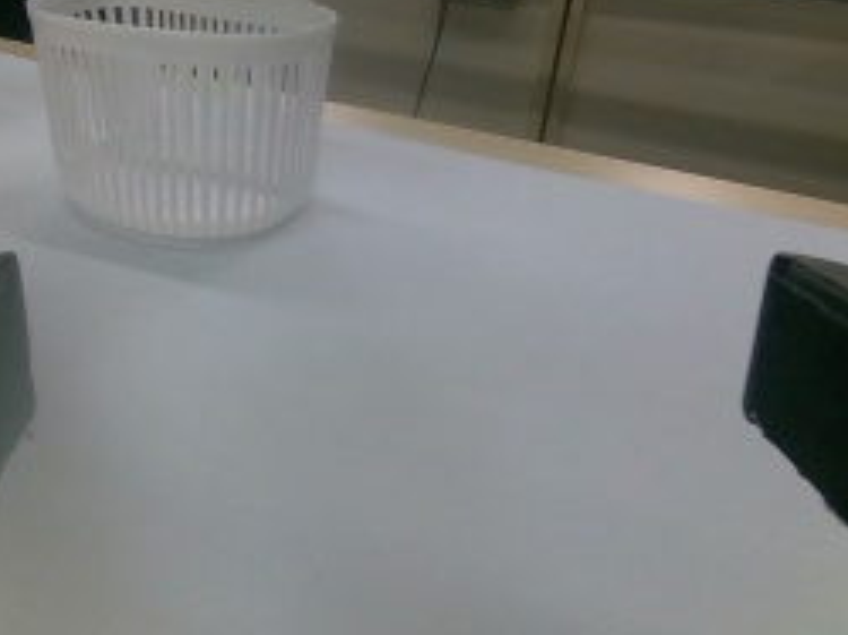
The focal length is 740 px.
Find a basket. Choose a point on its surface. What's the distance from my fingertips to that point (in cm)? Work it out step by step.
Where the fingertips would meet: pixel (379, 269), depth ≈ 11.2 cm
Basket: pixel (184, 66), depth ≈ 29.1 cm
Forward = object depth − fingertip depth = 29.1 − 11.2 = 17.9 cm
Right of the fingertips ≈ -6.3 cm
Down from the fingertips ≈ -6.9 cm
Total distance = √(forward² + right² + down²) = √(17.9² + (-6.3)² + (-6.9)²) = 20.2 cm
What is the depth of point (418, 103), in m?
1.59
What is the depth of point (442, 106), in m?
1.57
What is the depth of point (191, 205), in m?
0.32
